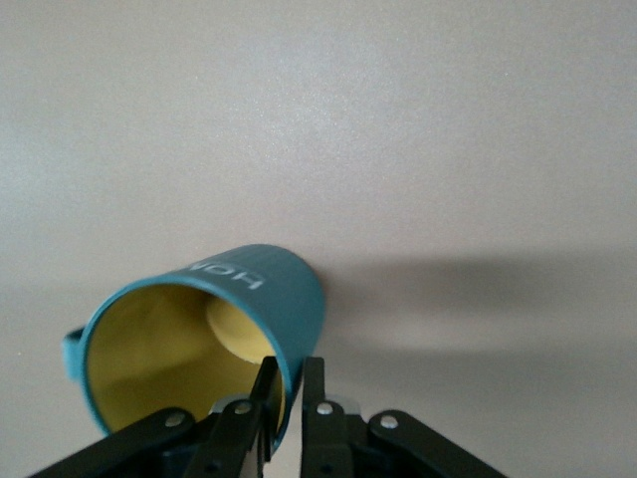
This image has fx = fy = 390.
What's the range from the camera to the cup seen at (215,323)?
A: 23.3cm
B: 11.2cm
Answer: A
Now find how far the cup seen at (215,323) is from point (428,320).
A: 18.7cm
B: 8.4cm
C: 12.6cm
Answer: C
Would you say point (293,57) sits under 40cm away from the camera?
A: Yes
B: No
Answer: A
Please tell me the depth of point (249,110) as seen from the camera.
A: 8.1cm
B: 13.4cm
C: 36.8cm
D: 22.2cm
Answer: D
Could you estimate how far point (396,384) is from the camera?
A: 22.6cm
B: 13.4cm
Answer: A
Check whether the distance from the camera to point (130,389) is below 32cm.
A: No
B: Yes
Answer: B
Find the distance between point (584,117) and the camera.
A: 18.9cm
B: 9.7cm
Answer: A
